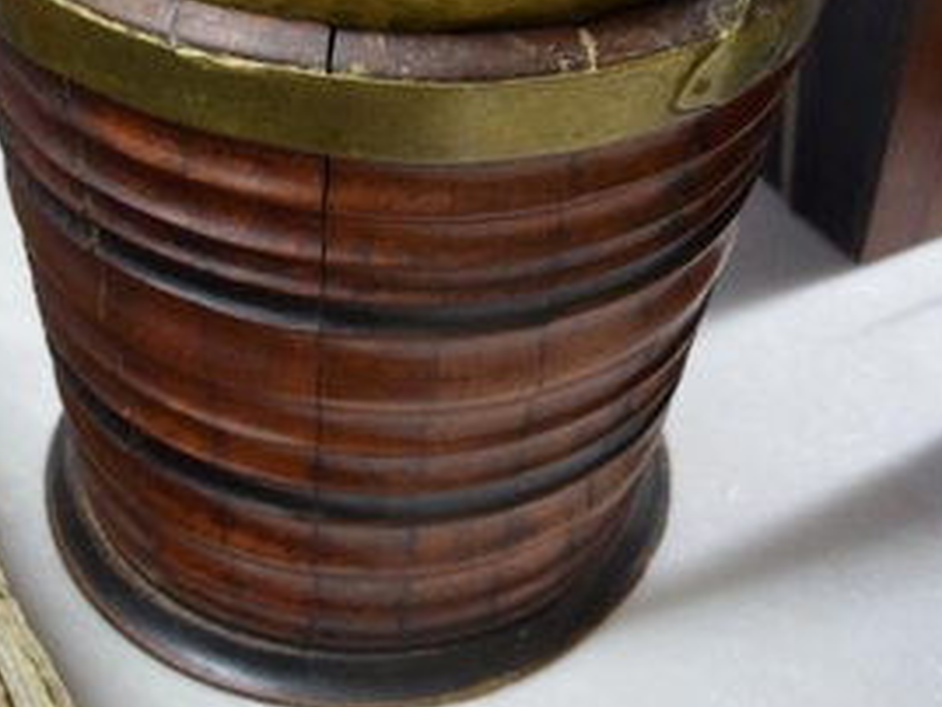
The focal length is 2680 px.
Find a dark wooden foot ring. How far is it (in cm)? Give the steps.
Location: (344, 670)
Opposite edges: (85, 593), (597, 621)
Size in the image = √((597 - 85)² + (621 - 593)²) = 513 px
Actual size ≈ 20.0 cm
Depth = focal length × actual size / size in the image = 2680 × 20.0 / 513 = 104.5 cm
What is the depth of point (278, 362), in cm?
89.5
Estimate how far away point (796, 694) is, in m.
1.058
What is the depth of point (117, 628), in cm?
105.7
